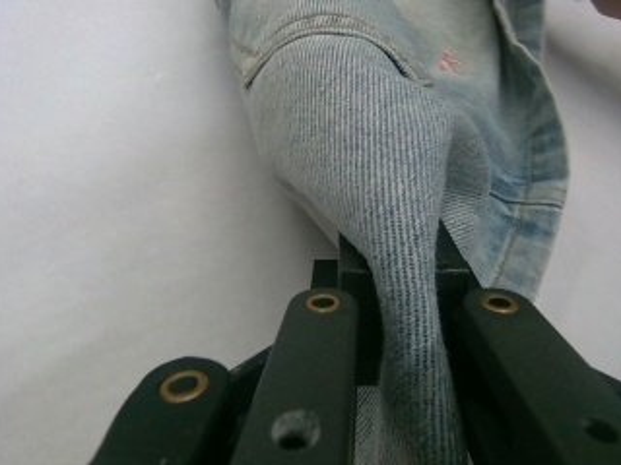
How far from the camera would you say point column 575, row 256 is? 0.182 m.
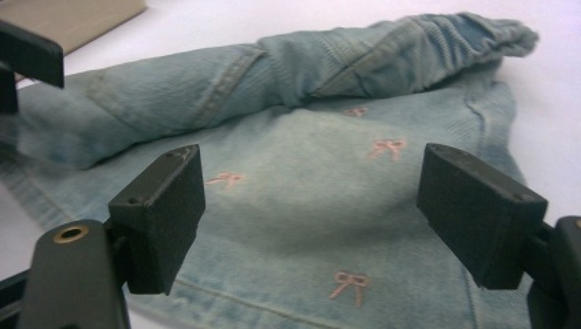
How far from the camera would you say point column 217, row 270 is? 0.156 m.
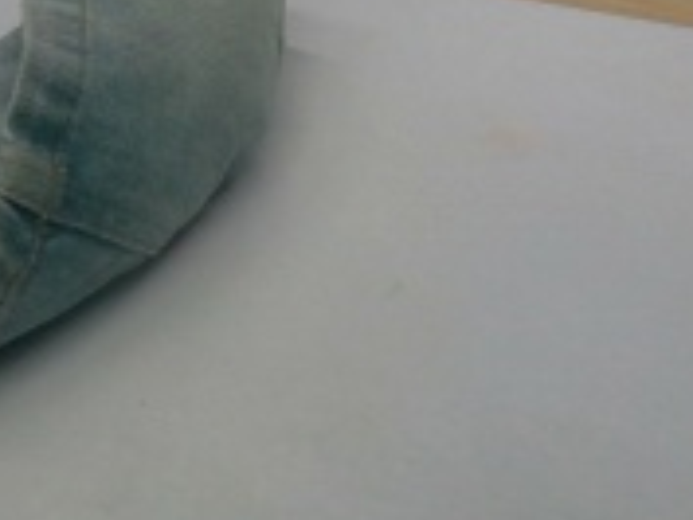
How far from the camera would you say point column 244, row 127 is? 0.285 m.
